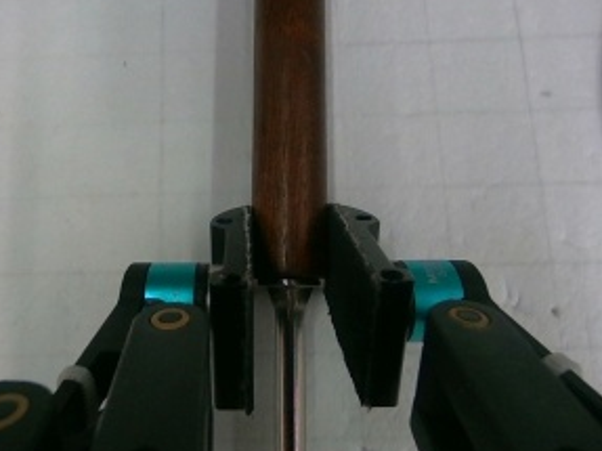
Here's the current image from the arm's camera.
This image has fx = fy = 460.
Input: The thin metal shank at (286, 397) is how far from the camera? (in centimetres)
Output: 9.3
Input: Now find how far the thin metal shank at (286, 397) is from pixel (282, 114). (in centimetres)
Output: 5.8
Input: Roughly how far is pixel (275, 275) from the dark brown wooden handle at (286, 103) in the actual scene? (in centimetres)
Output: 3.5
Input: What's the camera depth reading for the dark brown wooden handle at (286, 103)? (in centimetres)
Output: 9.4
